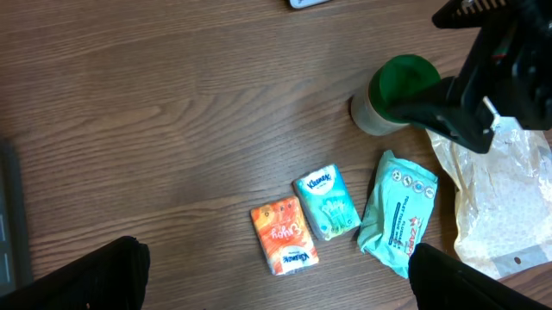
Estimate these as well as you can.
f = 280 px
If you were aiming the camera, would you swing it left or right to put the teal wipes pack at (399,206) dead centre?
right
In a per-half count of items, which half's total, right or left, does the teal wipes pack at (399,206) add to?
right
